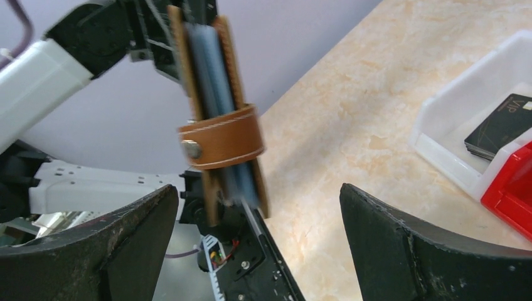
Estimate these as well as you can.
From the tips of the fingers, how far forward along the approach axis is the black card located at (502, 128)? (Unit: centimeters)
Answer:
15.0 cm
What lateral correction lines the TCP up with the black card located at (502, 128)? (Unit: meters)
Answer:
Right 0.289 m
